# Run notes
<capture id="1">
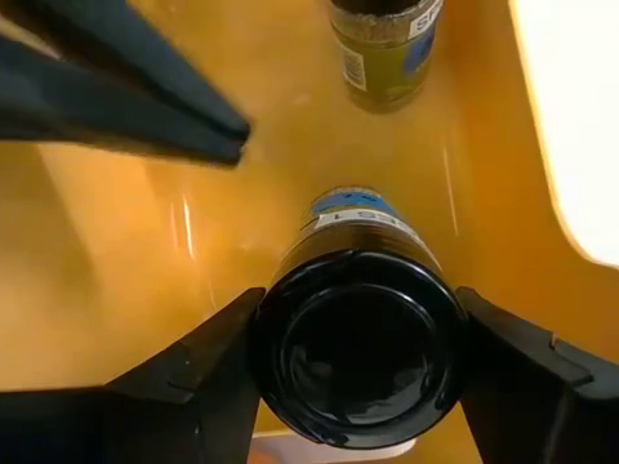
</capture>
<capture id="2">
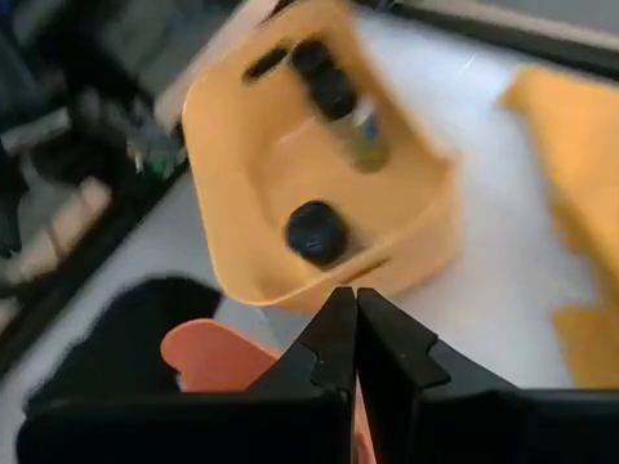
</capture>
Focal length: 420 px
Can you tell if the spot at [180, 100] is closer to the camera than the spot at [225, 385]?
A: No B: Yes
A
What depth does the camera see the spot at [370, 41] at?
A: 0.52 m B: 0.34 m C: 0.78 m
A
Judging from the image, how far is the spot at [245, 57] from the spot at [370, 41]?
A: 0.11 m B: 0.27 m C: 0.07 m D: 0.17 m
D
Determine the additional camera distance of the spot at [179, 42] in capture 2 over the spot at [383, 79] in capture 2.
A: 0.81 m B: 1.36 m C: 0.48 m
C
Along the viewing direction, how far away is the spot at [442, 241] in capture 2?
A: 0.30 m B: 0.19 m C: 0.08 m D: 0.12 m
A
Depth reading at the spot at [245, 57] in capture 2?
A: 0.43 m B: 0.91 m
A
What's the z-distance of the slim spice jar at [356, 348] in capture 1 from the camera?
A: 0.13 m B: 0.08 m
B
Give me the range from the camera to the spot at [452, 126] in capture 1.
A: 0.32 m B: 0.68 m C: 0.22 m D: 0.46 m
C
